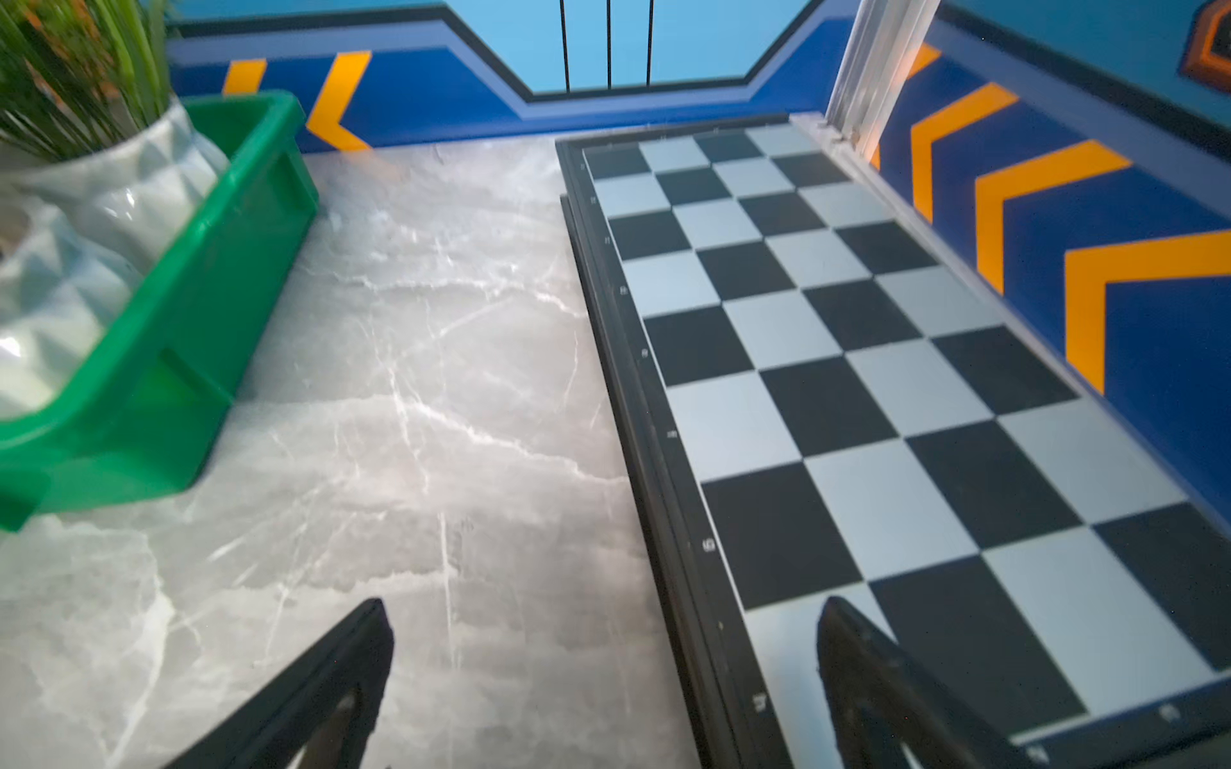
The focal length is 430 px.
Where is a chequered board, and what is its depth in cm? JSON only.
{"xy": [917, 479], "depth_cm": 13.6}
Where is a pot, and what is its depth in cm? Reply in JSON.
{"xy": [130, 193], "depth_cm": 18.9}
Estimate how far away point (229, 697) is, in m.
0.138
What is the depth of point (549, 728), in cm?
13.1
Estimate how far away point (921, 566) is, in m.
0.120
